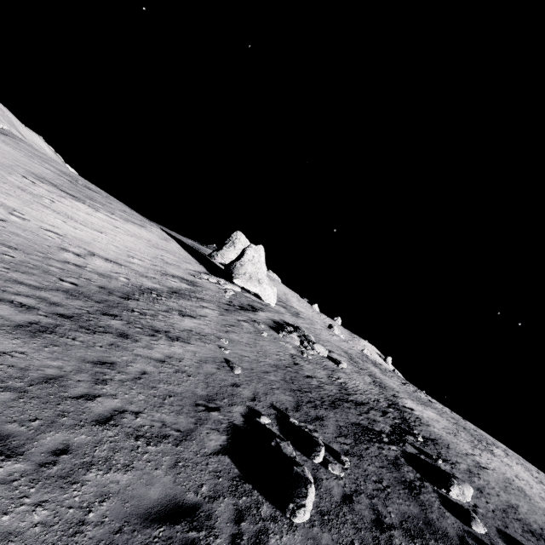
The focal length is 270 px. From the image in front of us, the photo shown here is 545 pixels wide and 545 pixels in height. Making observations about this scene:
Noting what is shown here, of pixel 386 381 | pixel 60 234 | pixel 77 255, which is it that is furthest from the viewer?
pixel 386 381

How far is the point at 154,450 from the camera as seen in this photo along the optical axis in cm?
705

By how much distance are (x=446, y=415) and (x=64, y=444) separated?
32.0 m

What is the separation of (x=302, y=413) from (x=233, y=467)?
542 centimetres

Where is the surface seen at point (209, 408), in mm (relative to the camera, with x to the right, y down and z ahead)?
(-2257, 4899, 9828)

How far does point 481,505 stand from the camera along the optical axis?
37.7 feet

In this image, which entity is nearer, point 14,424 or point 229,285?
point 14,424

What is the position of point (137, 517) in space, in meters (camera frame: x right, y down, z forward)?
(-2.64, 4.78, 5.32)

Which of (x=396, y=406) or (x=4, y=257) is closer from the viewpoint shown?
(x=4, y=257)

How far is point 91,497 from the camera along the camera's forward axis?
5285mm

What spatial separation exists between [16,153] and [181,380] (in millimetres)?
32830

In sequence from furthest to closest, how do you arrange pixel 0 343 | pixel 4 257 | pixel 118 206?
pixel 118 206 > pixel 4 257 > pixel 0 343

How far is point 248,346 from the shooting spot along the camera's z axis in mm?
17344

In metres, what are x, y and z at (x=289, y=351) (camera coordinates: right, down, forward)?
(1.27, 5.73, 19.81)

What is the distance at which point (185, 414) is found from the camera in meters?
8.95

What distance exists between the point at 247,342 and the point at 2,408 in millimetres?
12567

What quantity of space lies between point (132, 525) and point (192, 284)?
773 inches

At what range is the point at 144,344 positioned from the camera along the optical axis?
39.3 feet

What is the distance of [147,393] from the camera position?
9070 mm

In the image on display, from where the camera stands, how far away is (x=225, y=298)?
25.0m

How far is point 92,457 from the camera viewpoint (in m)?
6.07

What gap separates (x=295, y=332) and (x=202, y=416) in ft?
50.0
